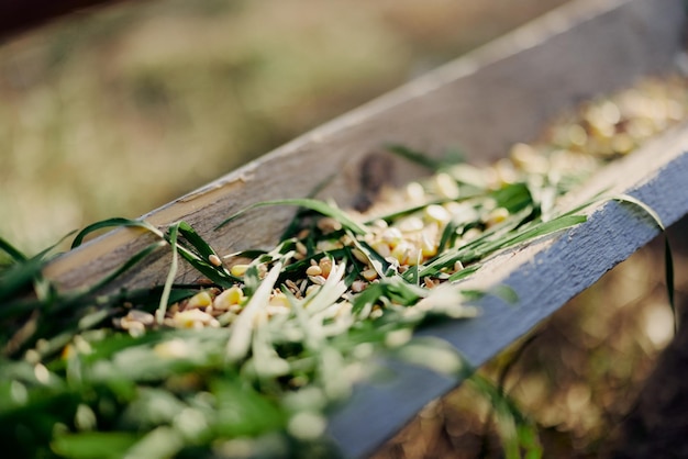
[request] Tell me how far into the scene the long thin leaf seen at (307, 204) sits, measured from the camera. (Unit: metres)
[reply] 0.306 m
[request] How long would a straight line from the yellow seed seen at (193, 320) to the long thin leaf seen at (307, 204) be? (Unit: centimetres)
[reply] 5.9 cm
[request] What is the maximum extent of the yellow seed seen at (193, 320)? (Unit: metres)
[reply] 0.012 m
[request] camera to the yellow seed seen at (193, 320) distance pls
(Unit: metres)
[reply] 0.263 m
